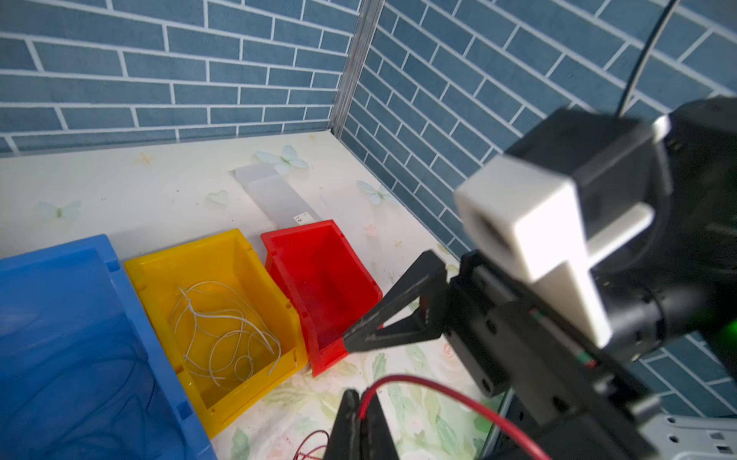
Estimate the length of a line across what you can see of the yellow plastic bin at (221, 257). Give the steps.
Real size: about 17.7 cm
Edges: (185, 244), (263, 395)
Size in pixels = sqrt((263 - 185)^2 + (395 - 244)^2) = 170 px
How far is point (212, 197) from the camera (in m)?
0.44
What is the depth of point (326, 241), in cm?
41.1
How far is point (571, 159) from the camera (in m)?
0.07
